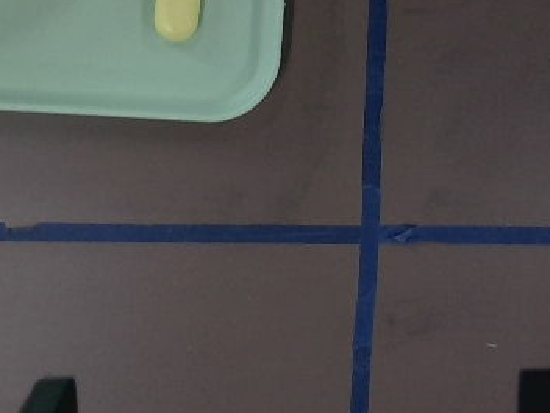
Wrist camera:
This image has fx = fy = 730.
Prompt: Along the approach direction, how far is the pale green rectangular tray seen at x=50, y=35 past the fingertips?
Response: 20.9 centimetres in the pointing direction.

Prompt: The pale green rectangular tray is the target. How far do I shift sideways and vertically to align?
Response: Shift 10.7 centimetres left and 8.4 centimetres up.

